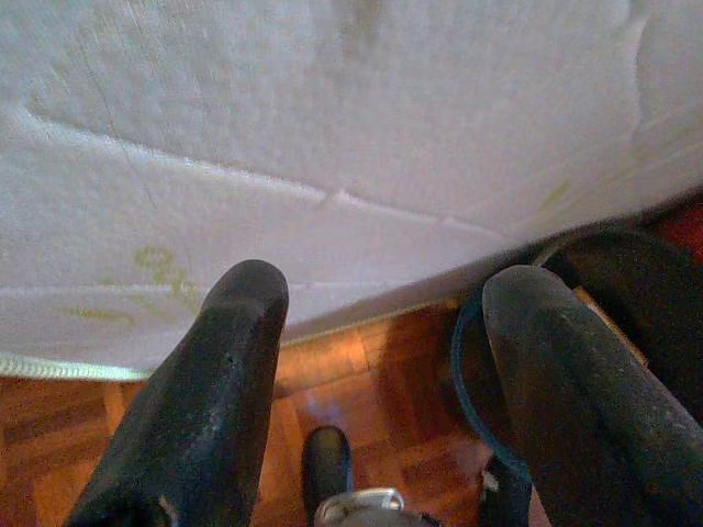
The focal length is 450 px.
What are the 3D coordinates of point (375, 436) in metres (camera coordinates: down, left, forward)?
(0.254, -0.029, 0.653)

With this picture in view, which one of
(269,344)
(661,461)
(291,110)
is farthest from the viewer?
(291,110)

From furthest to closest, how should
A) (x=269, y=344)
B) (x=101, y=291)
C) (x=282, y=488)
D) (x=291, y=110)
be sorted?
(x=282, y=488), (x=101, y=291), (x=291, y=110), (x=269, y=344)

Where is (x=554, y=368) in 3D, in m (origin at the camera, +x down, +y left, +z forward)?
(0.017, -0.032, 0.071)

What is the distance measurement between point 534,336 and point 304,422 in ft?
2.02

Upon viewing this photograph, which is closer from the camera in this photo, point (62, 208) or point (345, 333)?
point (62, 208)

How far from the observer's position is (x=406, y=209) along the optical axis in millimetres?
226

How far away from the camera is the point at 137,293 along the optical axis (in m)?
0.23

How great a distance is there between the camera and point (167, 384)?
0.06 meters

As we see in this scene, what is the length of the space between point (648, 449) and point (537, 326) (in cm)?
2.6

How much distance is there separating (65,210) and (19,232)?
0.02 metres

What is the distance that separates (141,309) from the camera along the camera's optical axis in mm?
260

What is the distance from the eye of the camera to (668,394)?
0.205 feet

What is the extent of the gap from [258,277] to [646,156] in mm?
279

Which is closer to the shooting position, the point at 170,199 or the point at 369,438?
the point at 170,199

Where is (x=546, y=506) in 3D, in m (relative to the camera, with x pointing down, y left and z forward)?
(0.041, -0.032, 0.074)

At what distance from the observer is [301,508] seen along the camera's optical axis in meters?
0.62

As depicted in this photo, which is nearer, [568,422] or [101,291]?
[568,422]

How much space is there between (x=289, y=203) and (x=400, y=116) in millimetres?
57

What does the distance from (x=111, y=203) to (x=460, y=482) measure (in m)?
0.65

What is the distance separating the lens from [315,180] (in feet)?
0.54

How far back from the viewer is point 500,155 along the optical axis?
194 millimetres

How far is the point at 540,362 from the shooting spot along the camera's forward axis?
0.07 metres
